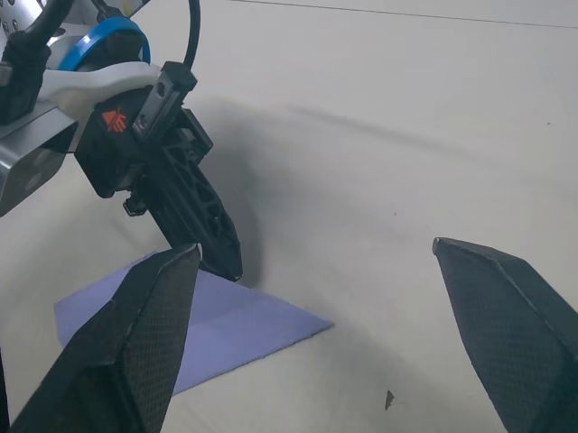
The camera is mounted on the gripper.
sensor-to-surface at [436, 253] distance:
0.102 metres
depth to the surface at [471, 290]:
0.082 metres
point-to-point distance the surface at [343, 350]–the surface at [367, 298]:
0.028 metres
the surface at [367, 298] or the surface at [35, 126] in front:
the surface at [35, 126]
